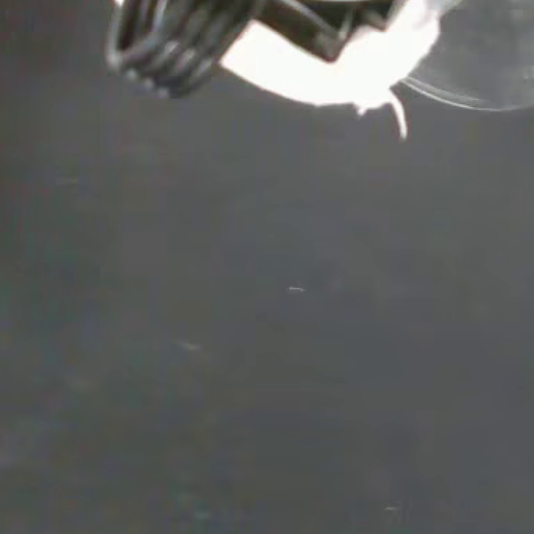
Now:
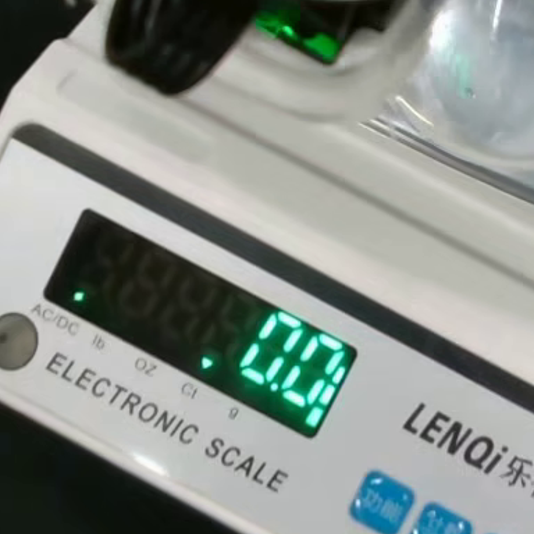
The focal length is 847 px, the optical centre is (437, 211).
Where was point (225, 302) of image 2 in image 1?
out of view
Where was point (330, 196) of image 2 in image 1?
out of view
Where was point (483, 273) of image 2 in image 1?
out of view
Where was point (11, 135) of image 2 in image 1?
out of view
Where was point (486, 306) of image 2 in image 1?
out of view
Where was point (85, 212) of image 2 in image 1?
out of view
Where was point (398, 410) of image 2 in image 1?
out of view
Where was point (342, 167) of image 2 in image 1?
out of view
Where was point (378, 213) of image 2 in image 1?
out of view
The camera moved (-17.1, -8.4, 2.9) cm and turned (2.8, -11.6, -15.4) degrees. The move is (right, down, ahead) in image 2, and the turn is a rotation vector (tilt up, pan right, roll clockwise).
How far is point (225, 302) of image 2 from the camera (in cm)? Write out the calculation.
In image 1: out of view, so can't triangulate
Estimated depth ≈ 20.4 cm
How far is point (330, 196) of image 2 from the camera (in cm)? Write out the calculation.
In image 1: out of view, so can't triangulate
Estimated depth ≈ 21.7 cm
